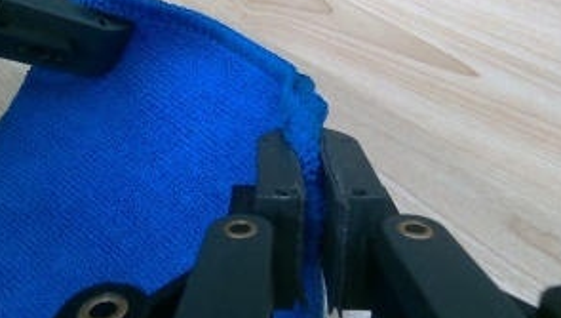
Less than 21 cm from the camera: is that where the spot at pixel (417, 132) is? yes
